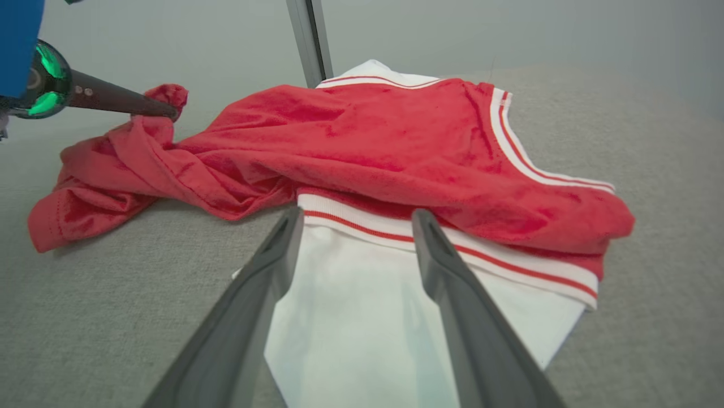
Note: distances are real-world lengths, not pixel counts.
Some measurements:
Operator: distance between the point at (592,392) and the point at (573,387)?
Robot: ~0.3 inches
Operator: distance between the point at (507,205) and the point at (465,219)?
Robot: ~0.8 inches
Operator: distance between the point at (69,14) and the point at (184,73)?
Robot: ~9.6 inches
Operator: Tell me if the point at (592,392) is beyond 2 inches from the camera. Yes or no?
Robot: yes
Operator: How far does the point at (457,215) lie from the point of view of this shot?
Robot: ~5.4 inches
